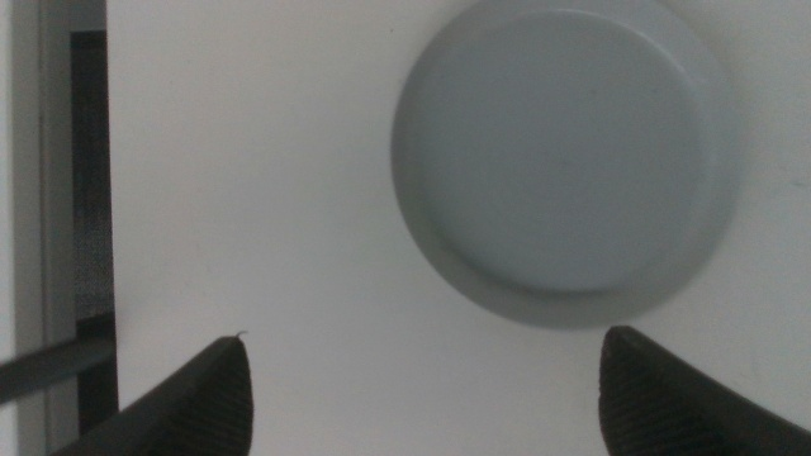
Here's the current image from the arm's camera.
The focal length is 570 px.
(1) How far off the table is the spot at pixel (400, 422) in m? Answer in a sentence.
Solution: Its height is 0.000 m.
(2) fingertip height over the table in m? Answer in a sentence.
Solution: I'd estimate 0.199 m.
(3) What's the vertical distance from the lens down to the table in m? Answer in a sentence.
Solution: It's 0.318 m up.
